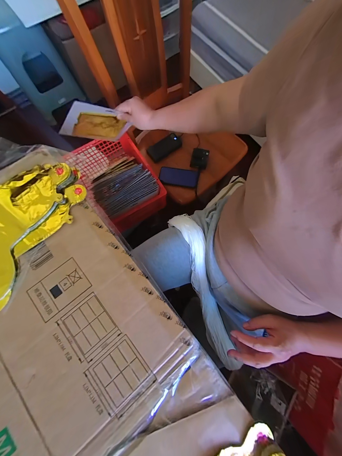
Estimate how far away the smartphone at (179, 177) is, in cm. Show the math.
Opposite edges: (159, 174), (198, 180)
True size across the view: about 17.1 cm
Size in the image = sqrt((198 - 159)^2 + (180 - 174)^2) = 39 px
Focal length: about 160 px
Depth = focal length * true size / size in the image = 160 * 17.1 / 39 = 70.2 cm
